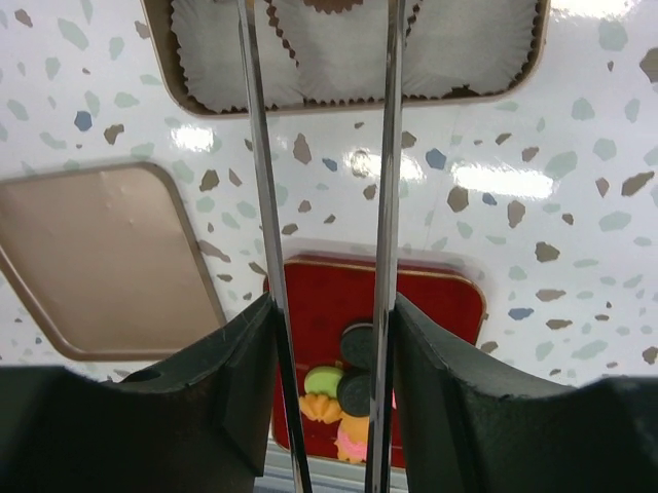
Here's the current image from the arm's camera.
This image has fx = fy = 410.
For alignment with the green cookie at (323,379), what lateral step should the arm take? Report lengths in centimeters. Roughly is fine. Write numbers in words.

Left one centimetre.

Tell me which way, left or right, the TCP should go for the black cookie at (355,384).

Right.

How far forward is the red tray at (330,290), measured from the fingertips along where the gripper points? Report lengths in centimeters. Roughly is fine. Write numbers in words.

Ten centimetres.

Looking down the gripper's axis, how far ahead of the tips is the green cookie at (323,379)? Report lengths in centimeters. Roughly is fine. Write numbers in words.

Seven centimetres.

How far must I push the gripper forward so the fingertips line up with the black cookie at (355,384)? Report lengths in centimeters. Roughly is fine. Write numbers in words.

Six centimetres.

